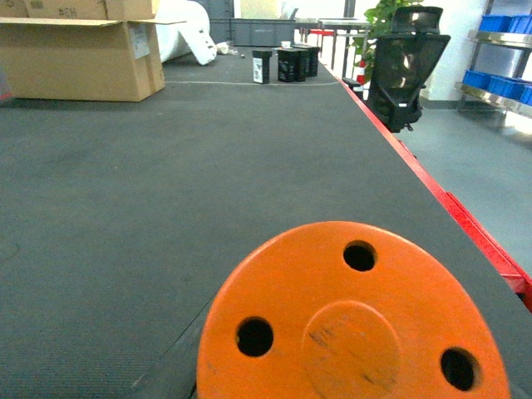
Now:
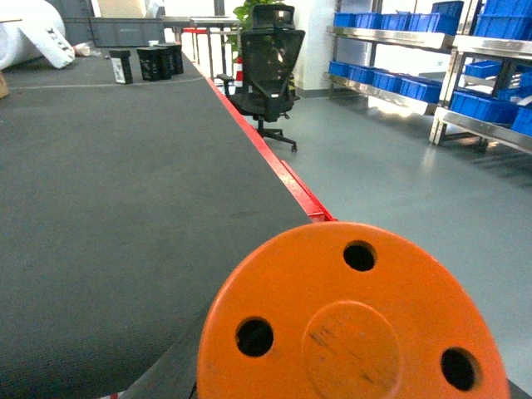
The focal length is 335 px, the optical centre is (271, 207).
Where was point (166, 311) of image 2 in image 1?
hidden
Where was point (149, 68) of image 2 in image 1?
[286, 69]
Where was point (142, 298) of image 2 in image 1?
hidden
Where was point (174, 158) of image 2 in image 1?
[320, 171]
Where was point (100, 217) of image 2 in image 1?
[252, 230]
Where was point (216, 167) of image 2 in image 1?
[368, 188]
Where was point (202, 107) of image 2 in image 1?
[341, 115]
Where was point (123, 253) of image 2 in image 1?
hidden
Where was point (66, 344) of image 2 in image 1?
hidden
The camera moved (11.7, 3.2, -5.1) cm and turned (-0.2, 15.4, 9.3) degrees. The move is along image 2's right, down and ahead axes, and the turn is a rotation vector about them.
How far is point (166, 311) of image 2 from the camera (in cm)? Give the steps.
In image 1: hidden, so can't triangulate
Depth by eye ≈ 37.2 cm
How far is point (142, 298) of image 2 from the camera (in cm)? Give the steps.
In image 1: hidden, so can't triangulate
Depth by eye ≈ 38.4 cm
